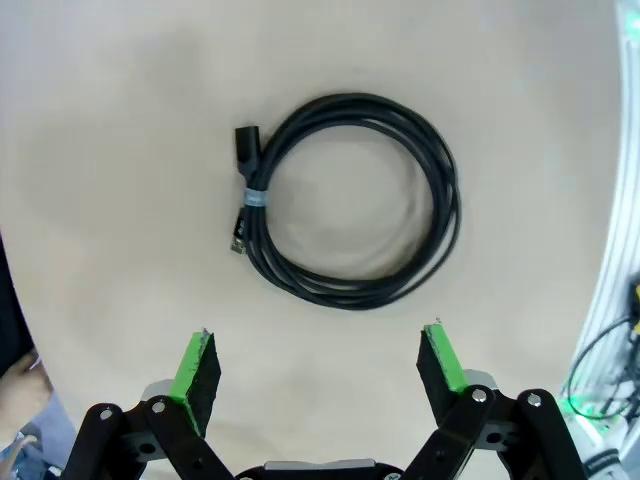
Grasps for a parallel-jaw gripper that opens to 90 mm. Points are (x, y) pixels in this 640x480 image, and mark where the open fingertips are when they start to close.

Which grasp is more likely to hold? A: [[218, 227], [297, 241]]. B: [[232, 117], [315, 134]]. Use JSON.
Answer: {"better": "A", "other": "slips"}

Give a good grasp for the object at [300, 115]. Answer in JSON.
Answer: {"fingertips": [[338, 140], [339, 81]]}

